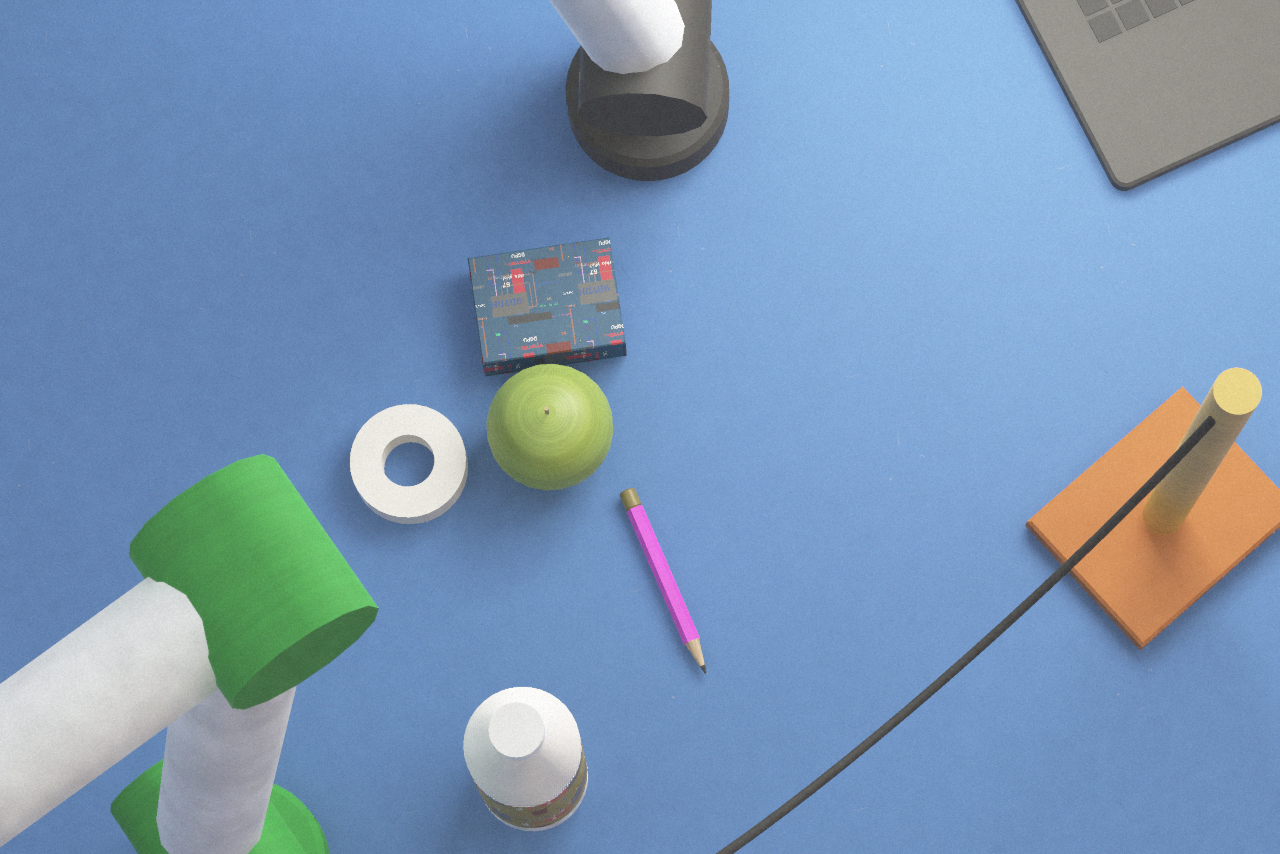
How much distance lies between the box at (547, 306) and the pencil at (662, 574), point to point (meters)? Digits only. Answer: 0.18
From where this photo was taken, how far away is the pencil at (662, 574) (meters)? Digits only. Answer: 2.01
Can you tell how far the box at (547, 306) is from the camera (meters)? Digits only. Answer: 2.03
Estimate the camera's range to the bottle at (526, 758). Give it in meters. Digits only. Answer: 1.82
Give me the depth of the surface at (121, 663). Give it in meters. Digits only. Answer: 1.40
